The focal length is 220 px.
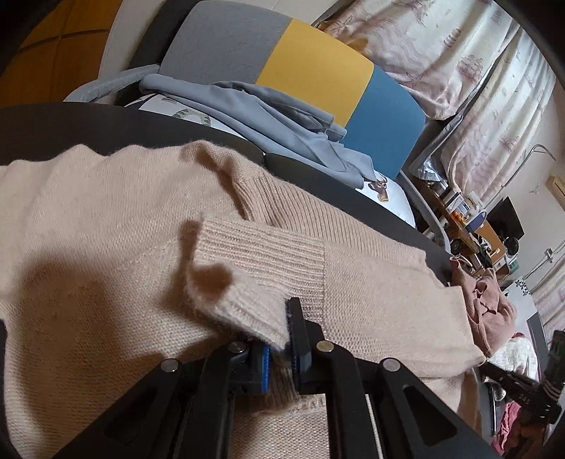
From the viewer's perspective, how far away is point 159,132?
206 mm

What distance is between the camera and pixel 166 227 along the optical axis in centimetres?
12.0

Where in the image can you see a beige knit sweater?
(106, 230)

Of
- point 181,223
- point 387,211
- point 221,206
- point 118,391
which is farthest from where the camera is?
point 387,211

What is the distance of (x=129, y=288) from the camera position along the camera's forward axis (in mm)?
89

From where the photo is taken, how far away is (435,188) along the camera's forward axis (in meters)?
1.08

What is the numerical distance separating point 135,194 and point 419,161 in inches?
55.56

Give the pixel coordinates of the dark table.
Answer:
(53, 124)

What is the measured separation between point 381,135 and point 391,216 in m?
0.61

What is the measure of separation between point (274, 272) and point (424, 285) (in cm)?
18.5

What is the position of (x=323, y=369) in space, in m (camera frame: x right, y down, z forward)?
(0.018, 0.047, 0.073)

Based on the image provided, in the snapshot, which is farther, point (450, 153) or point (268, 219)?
point (450, 153)

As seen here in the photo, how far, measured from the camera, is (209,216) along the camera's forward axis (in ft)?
0.42

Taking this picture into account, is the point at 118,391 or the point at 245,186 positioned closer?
the point at 118,391

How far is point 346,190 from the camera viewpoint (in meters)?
0.33

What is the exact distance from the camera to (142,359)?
7.4 centimetres

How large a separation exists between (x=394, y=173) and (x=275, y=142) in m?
0.67

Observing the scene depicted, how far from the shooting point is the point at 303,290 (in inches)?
5.16

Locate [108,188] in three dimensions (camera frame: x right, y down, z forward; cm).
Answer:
(-11.5, -4.0, 11.1)
